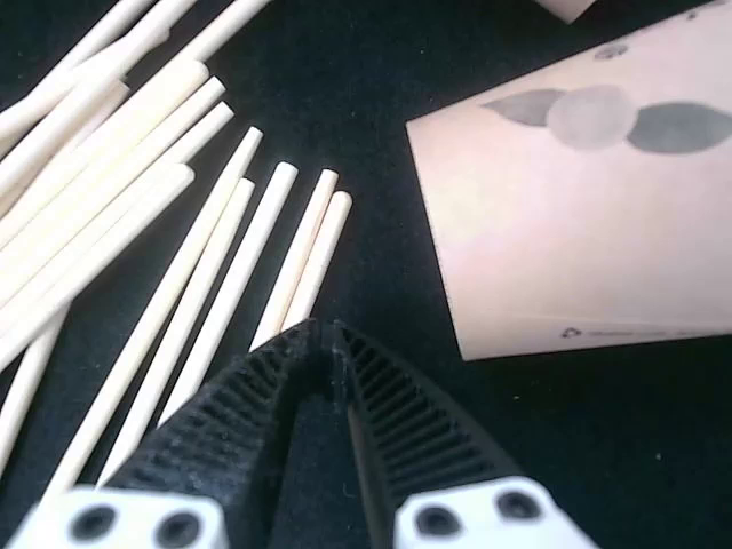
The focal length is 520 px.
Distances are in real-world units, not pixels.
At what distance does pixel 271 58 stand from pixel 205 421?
3.87 inches

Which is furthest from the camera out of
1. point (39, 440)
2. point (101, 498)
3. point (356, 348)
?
point (39, 440)

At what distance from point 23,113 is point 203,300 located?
6.9 cm

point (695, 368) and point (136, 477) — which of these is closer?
point (136, 477)

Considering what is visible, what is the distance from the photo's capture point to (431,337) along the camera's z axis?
13.5 centimetres

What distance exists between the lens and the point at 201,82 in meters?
0.14

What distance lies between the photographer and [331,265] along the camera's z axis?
138 mm

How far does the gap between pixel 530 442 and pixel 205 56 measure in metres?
0.13

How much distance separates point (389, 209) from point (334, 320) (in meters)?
0.03

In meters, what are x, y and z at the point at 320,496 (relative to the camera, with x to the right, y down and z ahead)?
(-0.010, 0.059, 0.134)

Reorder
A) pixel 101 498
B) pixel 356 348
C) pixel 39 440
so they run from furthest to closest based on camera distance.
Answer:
pixel 39 440 > pixel 356 348 > pixel 101 498

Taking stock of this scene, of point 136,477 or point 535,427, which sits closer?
point 136,477

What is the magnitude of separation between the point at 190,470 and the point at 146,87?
0.333 ft

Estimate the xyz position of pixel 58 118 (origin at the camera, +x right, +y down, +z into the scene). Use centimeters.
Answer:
(-8.1, -4.0, 14.1)

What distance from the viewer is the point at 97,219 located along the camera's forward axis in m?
0.14

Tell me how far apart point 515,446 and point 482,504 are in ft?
0.19

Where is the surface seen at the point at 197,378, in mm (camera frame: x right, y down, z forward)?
(-42, 29, 134)

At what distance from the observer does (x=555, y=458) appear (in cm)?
13.0

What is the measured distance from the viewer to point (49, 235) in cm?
13.7

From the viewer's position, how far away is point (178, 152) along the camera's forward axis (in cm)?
13.7

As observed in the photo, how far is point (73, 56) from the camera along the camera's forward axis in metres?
0.14

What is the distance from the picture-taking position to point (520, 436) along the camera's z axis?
131 mm
